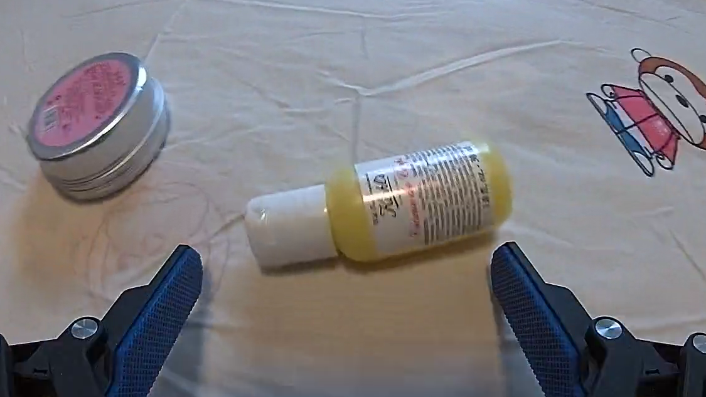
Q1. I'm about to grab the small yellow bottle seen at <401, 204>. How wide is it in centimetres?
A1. 2.9 cm

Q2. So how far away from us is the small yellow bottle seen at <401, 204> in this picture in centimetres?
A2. 10.8 cm

